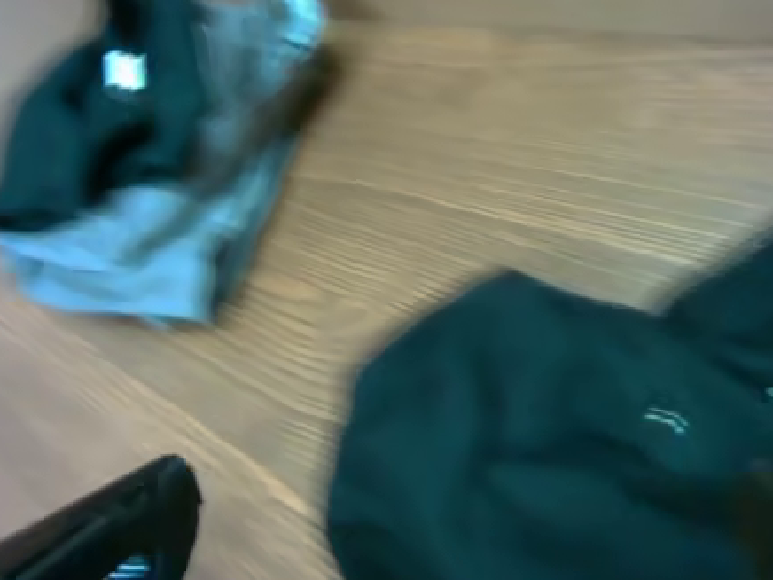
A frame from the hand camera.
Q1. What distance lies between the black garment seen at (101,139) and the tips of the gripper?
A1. 422 millimeters

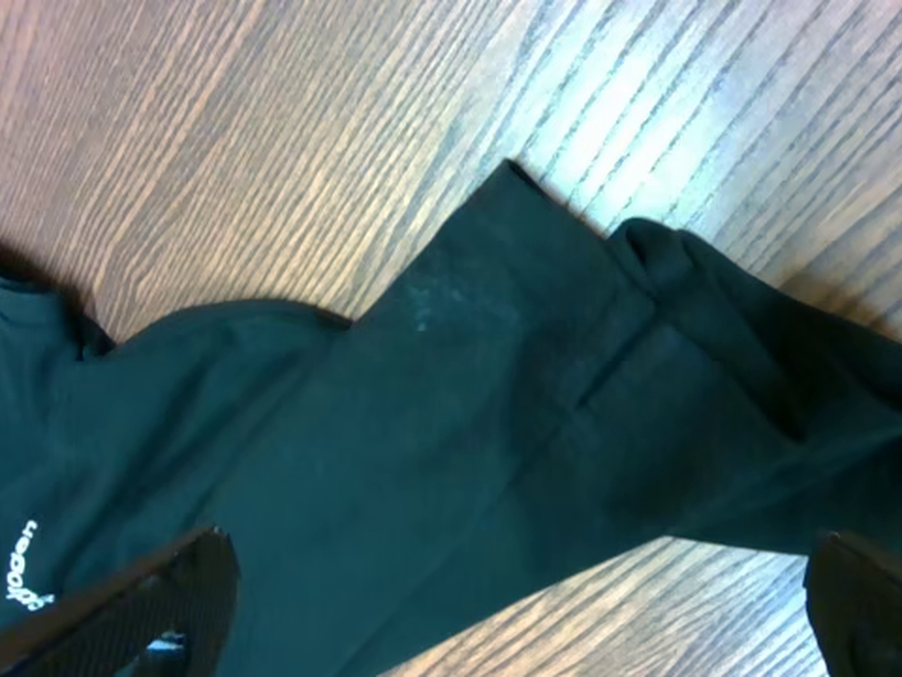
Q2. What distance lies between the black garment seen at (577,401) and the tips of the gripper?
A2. 130 millimeters

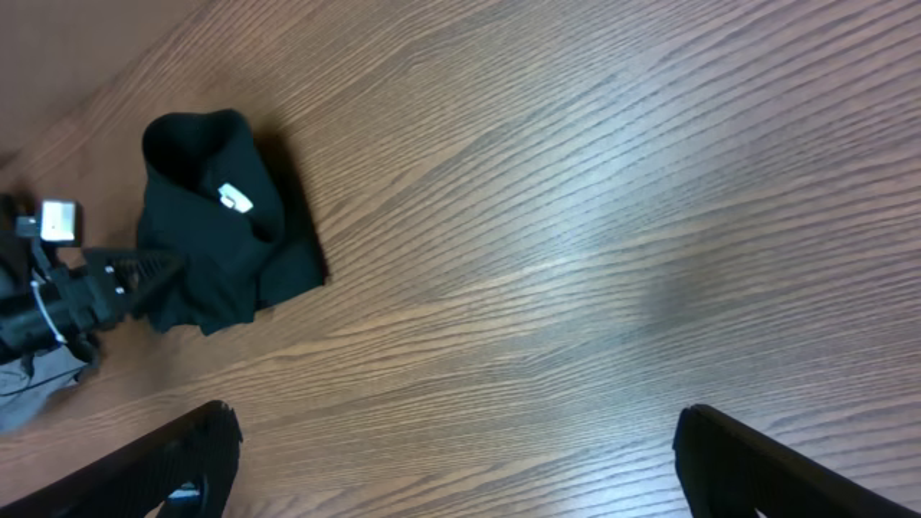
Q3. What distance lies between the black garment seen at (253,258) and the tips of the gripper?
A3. 406 millimeters

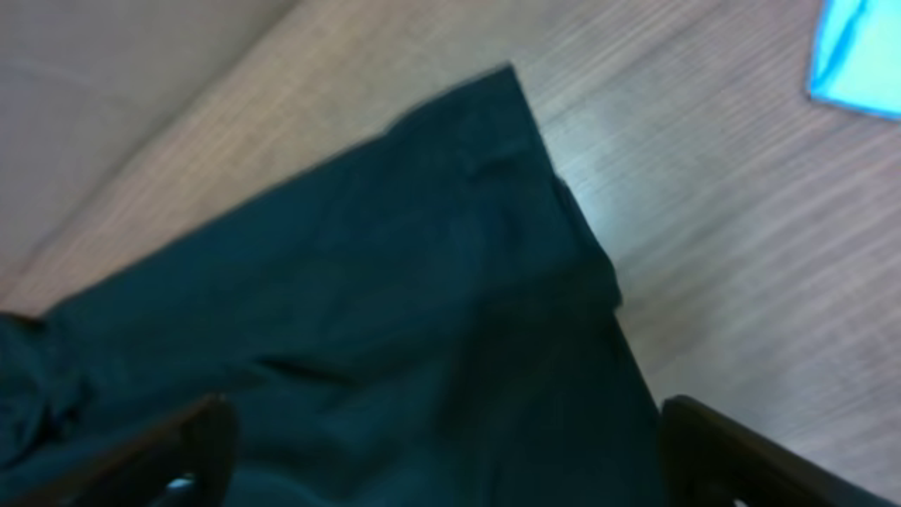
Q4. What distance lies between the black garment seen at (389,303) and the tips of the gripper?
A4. 191 millimeters

